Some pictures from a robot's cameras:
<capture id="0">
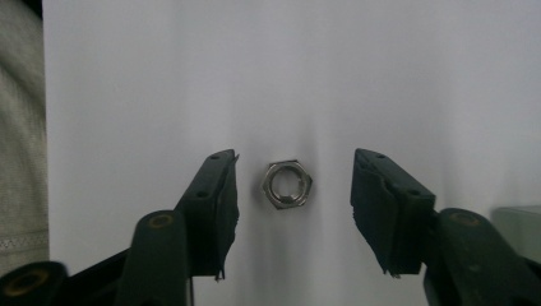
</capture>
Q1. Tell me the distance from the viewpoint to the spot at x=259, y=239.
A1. 5.1 inches

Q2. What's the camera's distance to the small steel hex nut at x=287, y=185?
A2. 5.1 inches

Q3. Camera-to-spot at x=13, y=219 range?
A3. 6.1 inches

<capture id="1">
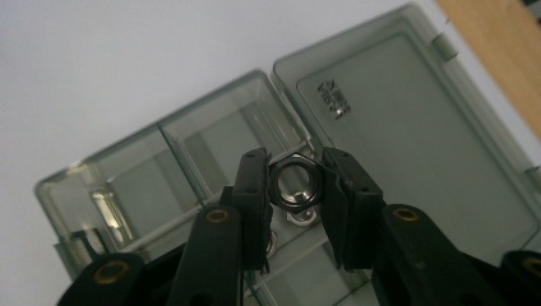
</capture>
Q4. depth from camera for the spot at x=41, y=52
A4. 7.2 inches

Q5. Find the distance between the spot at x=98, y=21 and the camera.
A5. 7.5 inches

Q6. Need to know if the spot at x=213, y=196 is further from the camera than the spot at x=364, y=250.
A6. yes

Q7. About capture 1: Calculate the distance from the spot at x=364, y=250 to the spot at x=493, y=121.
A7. 7.7 inches

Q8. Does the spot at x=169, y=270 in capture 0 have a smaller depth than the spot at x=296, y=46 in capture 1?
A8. yes

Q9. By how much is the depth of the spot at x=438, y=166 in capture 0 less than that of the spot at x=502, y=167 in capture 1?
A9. 2.5 inches

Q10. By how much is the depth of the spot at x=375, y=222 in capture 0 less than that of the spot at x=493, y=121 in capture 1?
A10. 4.8 inches

